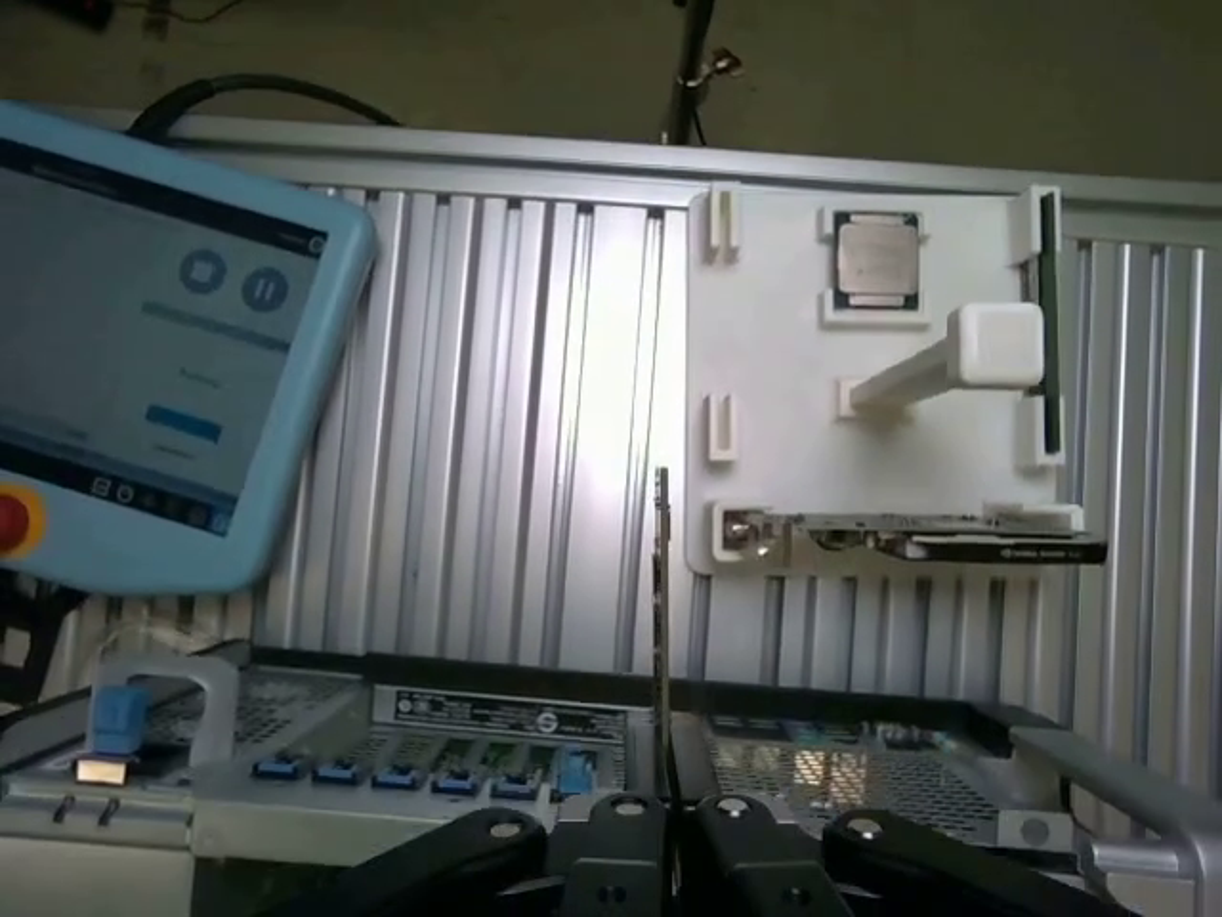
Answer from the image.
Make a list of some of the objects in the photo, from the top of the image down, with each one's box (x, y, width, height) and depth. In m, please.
- blue tablet controller: [0, 103, 376, 491], 0.387 m
- white plastic fixture: [705, 183, 36, 81], 0.394 m
- white plastic fixture: [1010, 185, 52, 81], 0.391 m
- white plastic fixture: [840, 302, 204, 114], 0.261 m
- white plastic fixture: [705, 394, 32, 70], 0.392 m
- white plastic fixture: [1016, 395, 51, 79], 0.384 m
- white plastic fixture: [983, 502, 103, 31], 0.360 m
- metal server chassis: [0, 642, 1222, 275], 0.236 m

